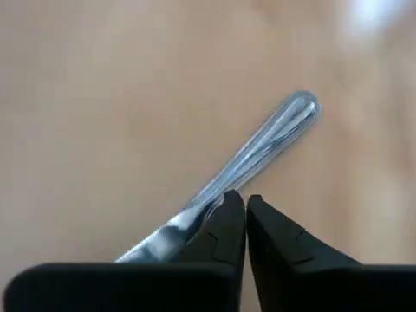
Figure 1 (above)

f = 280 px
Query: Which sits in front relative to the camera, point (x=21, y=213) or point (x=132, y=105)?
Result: Point (x=21, y=213)
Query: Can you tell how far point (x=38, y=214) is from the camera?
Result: ~10.2 centimeters
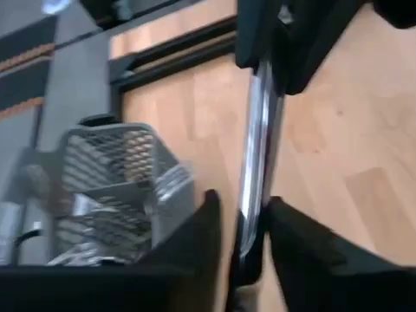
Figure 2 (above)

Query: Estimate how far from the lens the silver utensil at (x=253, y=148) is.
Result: ~10.1 centimeters
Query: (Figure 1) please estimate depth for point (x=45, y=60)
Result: ~12.6 centimeters
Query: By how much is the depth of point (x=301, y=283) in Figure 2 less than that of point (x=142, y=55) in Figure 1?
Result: 5.9 centimeters
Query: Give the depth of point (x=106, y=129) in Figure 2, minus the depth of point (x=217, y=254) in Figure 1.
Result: 24.0 centimeters
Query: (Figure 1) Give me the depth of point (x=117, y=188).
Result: ~11.4 centimeters
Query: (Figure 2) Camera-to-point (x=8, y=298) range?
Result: ~3.7 centimeters
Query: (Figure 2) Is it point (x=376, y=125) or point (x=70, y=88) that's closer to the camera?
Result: Point (x=376, y=125)
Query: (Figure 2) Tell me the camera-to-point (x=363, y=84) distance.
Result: ~38.7 centimeters
